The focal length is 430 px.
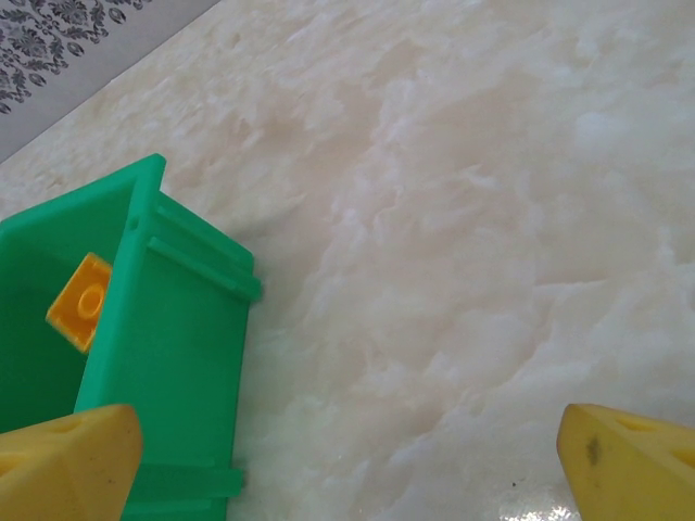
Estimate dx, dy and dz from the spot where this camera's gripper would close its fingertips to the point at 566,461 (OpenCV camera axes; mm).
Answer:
(47, 7, -2)

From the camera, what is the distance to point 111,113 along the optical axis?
1.380 feet

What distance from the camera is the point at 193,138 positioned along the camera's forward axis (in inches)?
12.76

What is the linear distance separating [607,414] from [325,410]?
11.8cm

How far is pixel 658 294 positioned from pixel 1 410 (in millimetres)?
273

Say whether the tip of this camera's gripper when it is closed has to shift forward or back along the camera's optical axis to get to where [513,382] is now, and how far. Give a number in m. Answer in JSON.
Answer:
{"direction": "forward", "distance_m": 0.057}

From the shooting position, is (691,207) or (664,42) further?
(664,42)

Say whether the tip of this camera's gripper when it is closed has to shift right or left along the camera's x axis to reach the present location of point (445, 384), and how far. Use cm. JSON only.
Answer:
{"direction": "right", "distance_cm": 3.6}

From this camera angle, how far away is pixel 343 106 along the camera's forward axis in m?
0.256

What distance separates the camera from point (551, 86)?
0.193 m

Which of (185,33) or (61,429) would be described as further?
(185,33)

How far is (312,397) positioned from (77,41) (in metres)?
0.443

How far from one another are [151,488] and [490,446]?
116mm

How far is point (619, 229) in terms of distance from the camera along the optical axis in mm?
154

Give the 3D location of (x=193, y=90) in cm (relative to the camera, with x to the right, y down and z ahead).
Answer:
(-12.9, -14.7, 35.7)

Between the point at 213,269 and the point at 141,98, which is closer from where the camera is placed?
the point at 213,269

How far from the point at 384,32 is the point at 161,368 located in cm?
23.4

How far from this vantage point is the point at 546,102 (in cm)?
19.1

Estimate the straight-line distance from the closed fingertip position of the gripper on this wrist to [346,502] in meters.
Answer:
0.086

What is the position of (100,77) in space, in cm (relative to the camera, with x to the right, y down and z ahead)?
(-26.4, -20.1, 45.2)

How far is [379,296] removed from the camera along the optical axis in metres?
0.190

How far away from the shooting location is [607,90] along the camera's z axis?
0.588 feet

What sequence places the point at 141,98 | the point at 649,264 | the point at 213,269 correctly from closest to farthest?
the point at 649,264
the point at 213,269
the point at 141,98

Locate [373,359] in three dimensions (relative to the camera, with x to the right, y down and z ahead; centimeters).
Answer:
(1.1, 4.0, 17.9)

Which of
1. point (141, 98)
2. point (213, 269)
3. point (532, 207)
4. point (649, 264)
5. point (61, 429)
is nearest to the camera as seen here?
point (61, 429)

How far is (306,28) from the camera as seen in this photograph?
0.311 m
